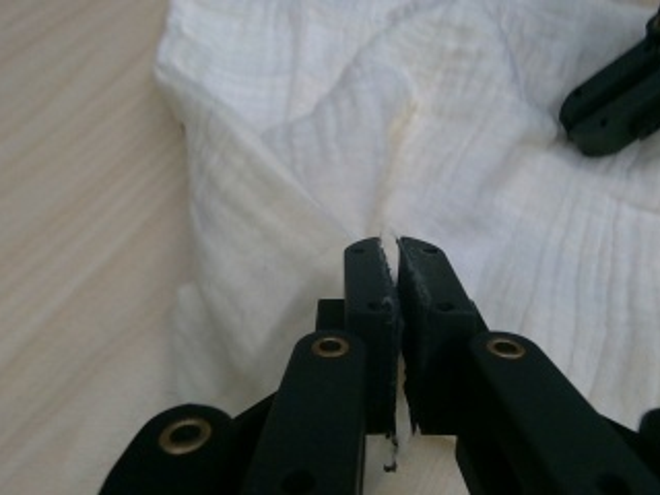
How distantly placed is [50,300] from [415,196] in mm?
134

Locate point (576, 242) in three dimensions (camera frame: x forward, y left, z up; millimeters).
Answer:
(169, -96, 2)

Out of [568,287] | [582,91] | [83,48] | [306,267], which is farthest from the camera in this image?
[83,48]

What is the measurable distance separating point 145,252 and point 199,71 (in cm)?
9.0

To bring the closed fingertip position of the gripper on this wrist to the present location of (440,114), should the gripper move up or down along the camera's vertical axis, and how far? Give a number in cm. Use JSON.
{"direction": "up", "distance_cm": 6.4}

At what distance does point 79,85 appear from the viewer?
204 millimetres

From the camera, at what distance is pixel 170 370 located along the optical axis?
0.475 ft

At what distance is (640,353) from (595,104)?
0.099 metres

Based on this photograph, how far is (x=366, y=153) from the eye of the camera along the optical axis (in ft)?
0.573

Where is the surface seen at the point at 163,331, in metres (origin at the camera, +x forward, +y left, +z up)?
(0.151, 0.055, -0.028)

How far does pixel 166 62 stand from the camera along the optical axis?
0.199m

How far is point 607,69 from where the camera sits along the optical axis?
17.8 cm

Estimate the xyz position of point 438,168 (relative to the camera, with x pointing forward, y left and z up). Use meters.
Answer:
(0.176, -0.043, 0.032)

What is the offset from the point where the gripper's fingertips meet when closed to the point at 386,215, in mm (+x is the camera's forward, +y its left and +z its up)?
(54, -6, 20)

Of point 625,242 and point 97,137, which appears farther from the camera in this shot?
point 97,137

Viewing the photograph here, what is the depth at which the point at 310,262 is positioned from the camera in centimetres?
13.4

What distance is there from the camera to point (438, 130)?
18.5 cm

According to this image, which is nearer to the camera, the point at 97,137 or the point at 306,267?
the point at 306,267

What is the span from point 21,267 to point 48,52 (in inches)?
4.48

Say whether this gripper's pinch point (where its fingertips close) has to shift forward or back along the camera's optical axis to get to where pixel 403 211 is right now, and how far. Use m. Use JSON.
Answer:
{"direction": "forward", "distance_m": 0.056}

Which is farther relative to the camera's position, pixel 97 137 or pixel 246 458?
pixel 97 137

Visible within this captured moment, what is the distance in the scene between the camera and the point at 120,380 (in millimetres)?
143

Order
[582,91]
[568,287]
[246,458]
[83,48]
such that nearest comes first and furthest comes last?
[246,458]
[568,287]
[582,91]
[83,48]

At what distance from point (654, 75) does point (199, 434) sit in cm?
19.7

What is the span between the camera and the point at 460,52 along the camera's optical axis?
191mm

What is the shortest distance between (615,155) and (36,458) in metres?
0.241

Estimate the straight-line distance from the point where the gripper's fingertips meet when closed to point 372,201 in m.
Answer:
0.061
